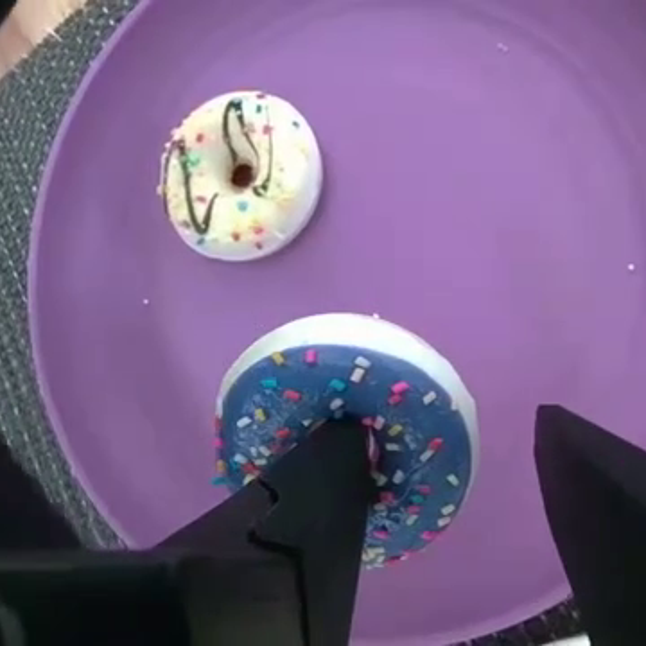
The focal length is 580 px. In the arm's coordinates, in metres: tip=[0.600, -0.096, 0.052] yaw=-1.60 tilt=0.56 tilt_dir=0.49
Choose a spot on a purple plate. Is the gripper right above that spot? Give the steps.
Purple plate: at (541, 223)
Spot straight below the gripper: (452, 426)
Error right in the image: about 0.015 m
Error up in the image: about 0.050 m
Image right, in the arm's axes = (cos(yaw), sin(yaw)) = (cos(-1.60), sin(-1.60)) = (-0.029, -1.000)
Image up, in the arm's axes = (-sin(yaw), cos(yaw)) = (1.000, -0.029)
Move = error right * image right + error up * image up = 0.015 * (-0.029, -1.000) + 0.050 * (1.000, -0.029) = (0.050, -0.016) m
New position = tip + move = (0.600, -0.096) + (0.050, -0.016) = (0.650, -0.112) m
Length of the move = sqrt(0.050^2 + (-0.016)^2) = 0.052 m
Lined up (within 0.02 m)? 0.052 >= 0.02, so no
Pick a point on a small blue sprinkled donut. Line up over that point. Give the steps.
Small blue sprinkled donut: at (341, 366)
Spot straight below the gripper: (452, 426)
Error right in the image: about -0.012 m
Error up in the image: about 0.011 m
Image right, in the arm's axes = (cos(yaw), sin(yaw)) = (cos(-1.60), sin(-1.60)) = (-0.029, -1.000)
Image up, in the arm's axes = (-sin(yaw), cos(yaw)) = (1.000, -0.029)
Move = error right * image right + error up * image up = -0.012 * (-0.029, -1.000) + 0.011 * (1.000, -0.029) = (0.011, 0.012) m
New position = tip + move = (0.600, -0.096) + (0.011, 0.012) = (0.611, -0.084) m
Length of the move = sqrt(0.011^2 + 0.012^2) = 0.016 m
Lined up already (within 0.02 m)? 0.016 < 0.02, so yes
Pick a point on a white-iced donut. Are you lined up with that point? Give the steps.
White-iced donut: at (241, 164)
Spot straight below the gripper: (452, 426)
Error right in the image: about -0.065 m
Error up in the image: about 0.070 m
Image right, in the arm's axes = (cos(yaw), sin(yaw)) = (cos(-1.60), sin(-1.60)) = (-0.029, -1.000)
Image up, in the arm's axes = (-sin(yaw), cos(yaw)) = (1.000, -0.029)
Move = error right * image right + error up * image up = -0.065 * (-0.029, -1.000) + 0.070 * (1.000, -0.029) = (0.072, 0.063) m
New position = tip + move = (0.600, -0.096) + (0.072, 0.063) = (0.672, -0.033) m
Length of the move = sqrt(0.072^2 + 0.063^2) = 0.096 m
Lined up (within 0.02 m)? 0.096 >= 0.02, so no
